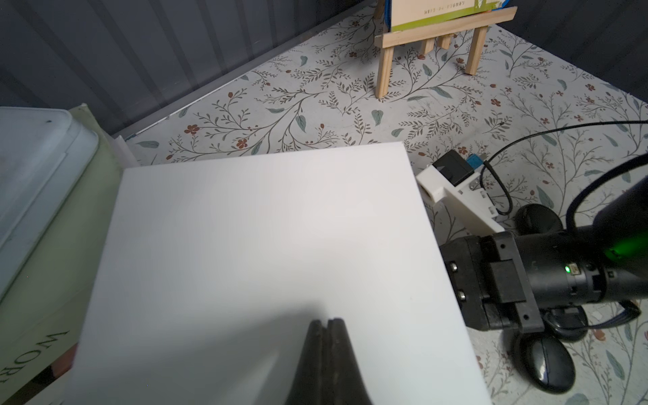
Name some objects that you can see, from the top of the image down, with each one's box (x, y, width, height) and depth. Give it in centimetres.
1. wooden easel: [374, 0, 143, 98]; 32.1 cm
2. white box: [65, 143, 426, 262]; 10.5 cm

